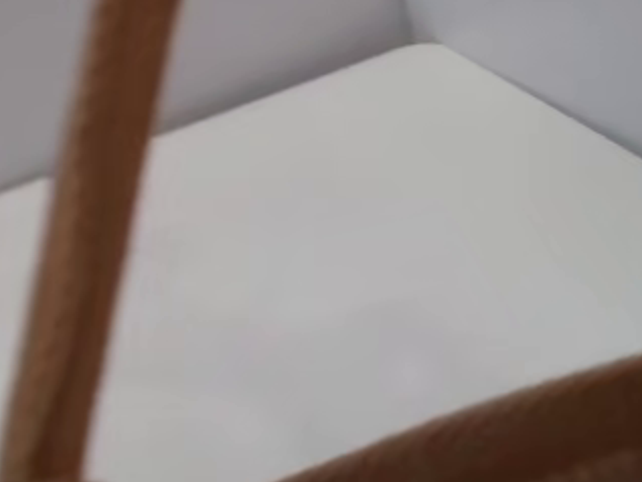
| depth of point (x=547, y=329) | 56.7 cm |
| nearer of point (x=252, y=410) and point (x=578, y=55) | point (x=252, y=410) |
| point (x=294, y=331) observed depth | 62.8 cm |
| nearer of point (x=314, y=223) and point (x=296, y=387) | point (x=296, y=387) |
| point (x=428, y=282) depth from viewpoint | 63.2 cm |
